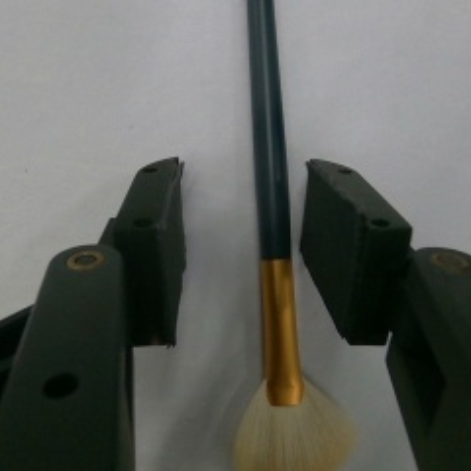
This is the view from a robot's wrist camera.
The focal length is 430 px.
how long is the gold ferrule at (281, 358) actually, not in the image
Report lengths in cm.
3.6 cm
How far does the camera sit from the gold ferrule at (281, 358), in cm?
10.5 cm
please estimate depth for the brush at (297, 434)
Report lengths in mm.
107 mm
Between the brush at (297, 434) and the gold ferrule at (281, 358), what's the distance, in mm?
21 mm
